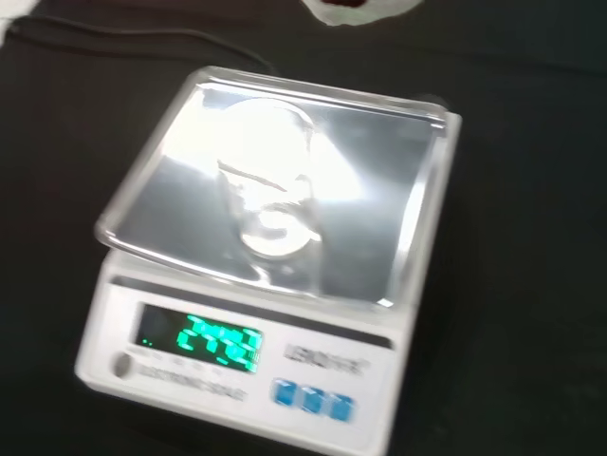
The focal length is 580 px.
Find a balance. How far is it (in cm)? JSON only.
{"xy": [268, 225], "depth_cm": 34.9}
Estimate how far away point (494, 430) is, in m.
0.343
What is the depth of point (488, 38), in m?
0.531
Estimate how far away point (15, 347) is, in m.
0.387
